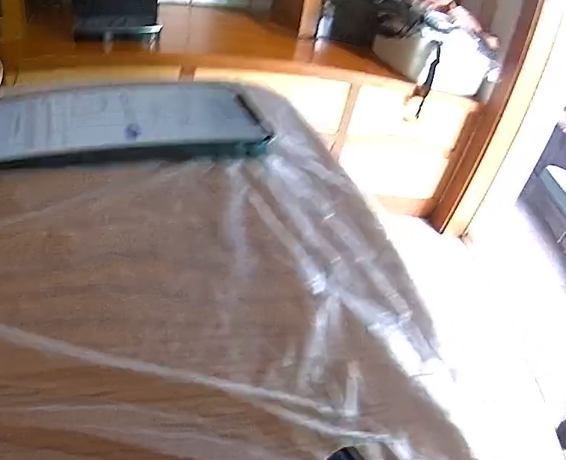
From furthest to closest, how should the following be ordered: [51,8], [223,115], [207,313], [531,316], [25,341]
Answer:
[531,316] > [51,8] > [223,115] > [207,313] > [25,341]

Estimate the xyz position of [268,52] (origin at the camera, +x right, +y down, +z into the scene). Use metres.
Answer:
(-0.011, -0.475, 1.190)

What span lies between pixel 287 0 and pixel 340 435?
1.531 meters

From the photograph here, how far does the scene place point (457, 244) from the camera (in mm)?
1620

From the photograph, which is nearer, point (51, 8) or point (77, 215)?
point (77, 215)

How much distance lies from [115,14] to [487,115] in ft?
3.716

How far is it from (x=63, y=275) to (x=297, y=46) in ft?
4.196

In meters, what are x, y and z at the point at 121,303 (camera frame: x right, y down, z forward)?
(-0.051, 0.023, 0.139)

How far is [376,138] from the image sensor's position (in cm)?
139.9

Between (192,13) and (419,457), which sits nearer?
(419,457)

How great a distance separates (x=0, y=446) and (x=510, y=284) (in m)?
1.708

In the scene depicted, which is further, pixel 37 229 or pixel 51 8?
pixel 51 8

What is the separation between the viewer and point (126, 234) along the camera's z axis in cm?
16.3

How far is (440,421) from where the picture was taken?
13.9 cm

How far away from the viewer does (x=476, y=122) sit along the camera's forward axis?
4.700 feet

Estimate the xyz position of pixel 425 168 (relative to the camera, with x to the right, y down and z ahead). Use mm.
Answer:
(496, -221, 1533)

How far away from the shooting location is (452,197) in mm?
1579

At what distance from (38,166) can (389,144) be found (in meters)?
1.349

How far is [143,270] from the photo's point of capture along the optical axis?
0.152m

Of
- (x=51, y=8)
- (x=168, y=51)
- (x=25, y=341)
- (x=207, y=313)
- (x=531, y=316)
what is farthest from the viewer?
(x=531, y=316)

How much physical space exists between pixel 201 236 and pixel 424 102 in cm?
132.8

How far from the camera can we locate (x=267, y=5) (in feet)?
5.141

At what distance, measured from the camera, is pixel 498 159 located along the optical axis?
1455 millimetres
